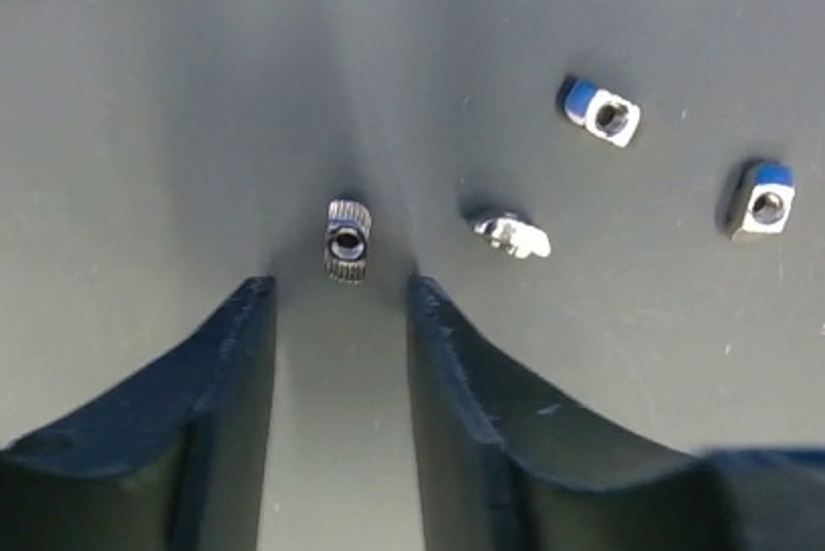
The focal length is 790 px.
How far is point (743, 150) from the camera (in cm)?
14.4
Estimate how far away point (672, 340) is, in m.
0.152
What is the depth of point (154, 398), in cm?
8.8
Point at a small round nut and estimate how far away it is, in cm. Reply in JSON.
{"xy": [347, 214], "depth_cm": 14.8}
